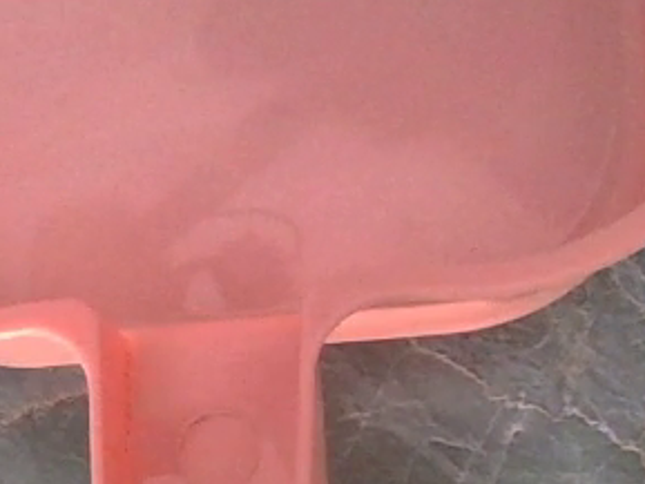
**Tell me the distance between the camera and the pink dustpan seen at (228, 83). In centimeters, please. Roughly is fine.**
15 cm

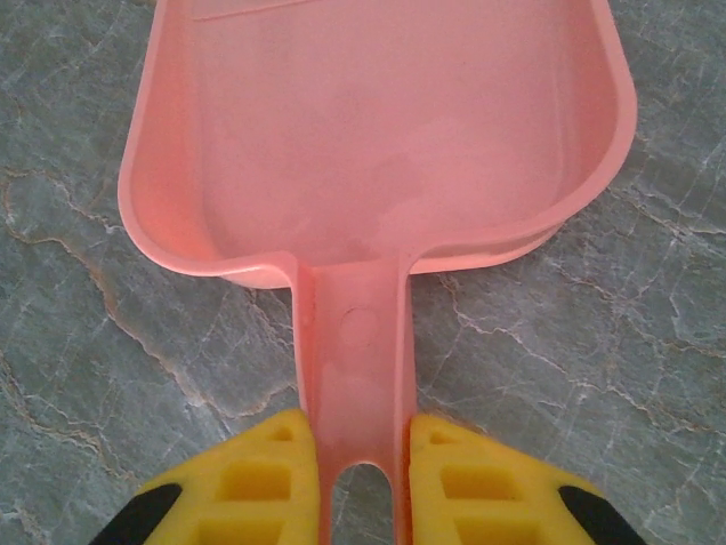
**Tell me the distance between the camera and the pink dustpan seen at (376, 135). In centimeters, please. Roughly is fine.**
14 cm

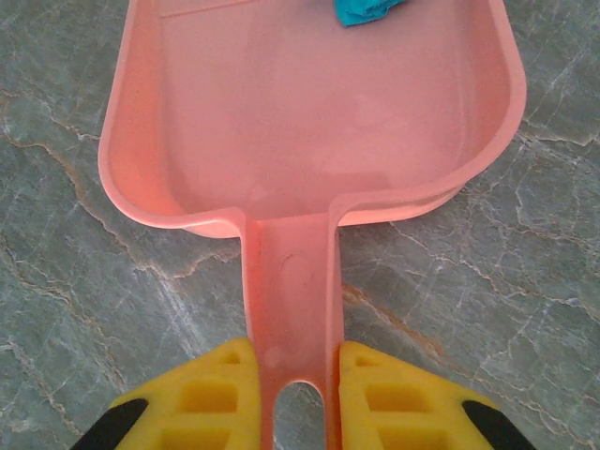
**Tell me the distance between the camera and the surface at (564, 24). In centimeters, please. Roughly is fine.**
14 cm

